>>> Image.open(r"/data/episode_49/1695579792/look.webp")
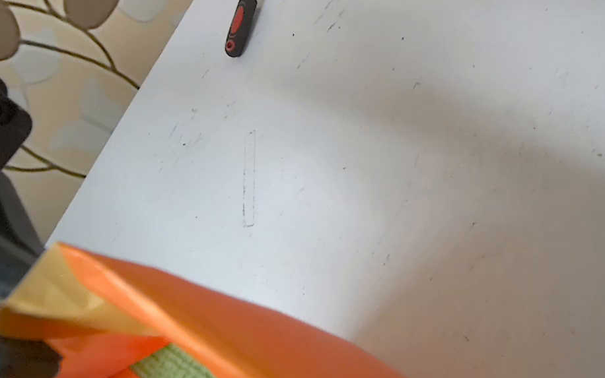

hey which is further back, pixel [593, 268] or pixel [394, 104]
pixel [394, 104]
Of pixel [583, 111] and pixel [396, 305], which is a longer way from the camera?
pixel [396, 305]
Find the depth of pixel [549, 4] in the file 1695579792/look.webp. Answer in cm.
23.9
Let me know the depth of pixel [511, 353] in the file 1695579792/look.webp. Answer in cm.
18.7
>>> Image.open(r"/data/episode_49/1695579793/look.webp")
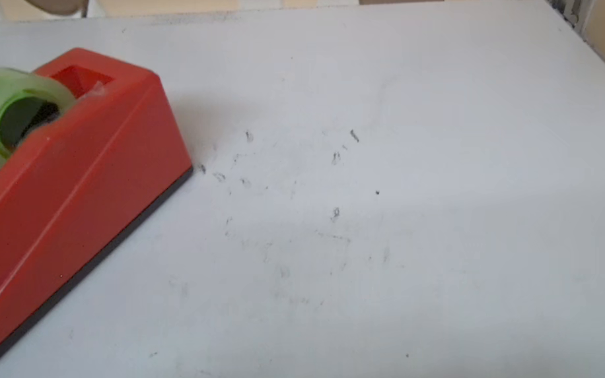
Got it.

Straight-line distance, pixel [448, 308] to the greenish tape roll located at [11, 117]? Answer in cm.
20.8
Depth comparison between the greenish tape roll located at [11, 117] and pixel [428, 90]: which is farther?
pixel [428, 90]
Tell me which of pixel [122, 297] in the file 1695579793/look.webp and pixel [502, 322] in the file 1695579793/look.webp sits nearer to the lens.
pixel [502, 322] in the file 1695579793/look.webp
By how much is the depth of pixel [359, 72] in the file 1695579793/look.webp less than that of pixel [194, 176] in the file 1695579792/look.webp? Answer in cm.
8.8
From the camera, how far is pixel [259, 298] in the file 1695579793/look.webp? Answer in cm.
22.4
